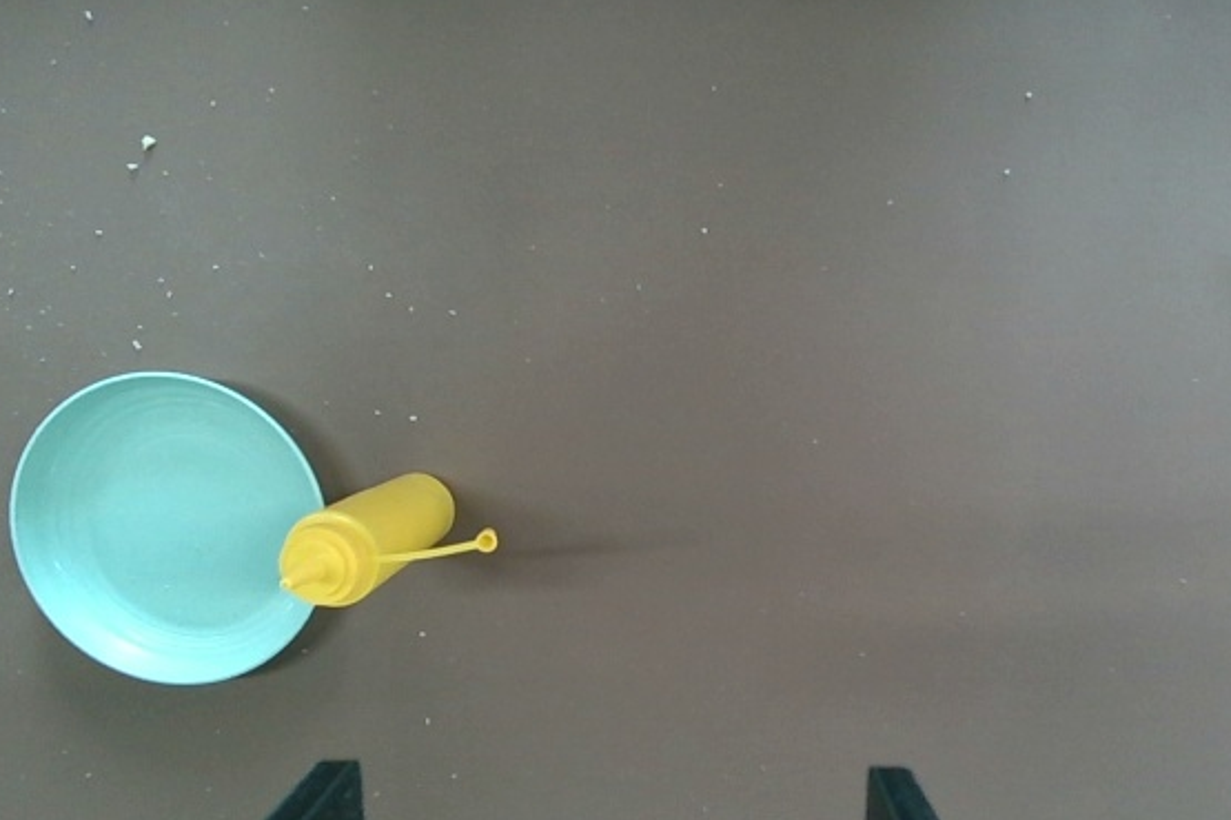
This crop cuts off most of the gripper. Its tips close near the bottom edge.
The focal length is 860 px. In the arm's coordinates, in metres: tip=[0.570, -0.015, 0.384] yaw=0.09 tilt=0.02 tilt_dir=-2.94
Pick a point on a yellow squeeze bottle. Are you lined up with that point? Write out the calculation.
Yellow squeeze bottle: at (351, 546)
Where the gripper would land: (669, 496)
Offset right in the picture ~ -0.149 m
Offset up in the picture ~ -0.003 m
Picture right, in the arm's axes = (cos(yaw), sin(yaw)) = (cos(0.09), sin(0.09)) = (0.996, 0.090)
Picture up, in the arm's axes = (-sin(yaw), cos(yaw)) = (-0.090, 0.996)
Move = offset right * picture right + offset up * picture up = -0.149 * (0.996, 0.090) + (-0.003) * (-0.090, 0.996) = (-0.148, -0.016) m
Target = tip + move = (0.570, -0.015) + (-0.148, -0.016) = (0.422, -0.031) m
Length of the move = sqrt((-0.148)**2 + (-0.016)**2) = 0.149 m
Lined up (within 0.02 m)? 0.149 >= 0.02, so no
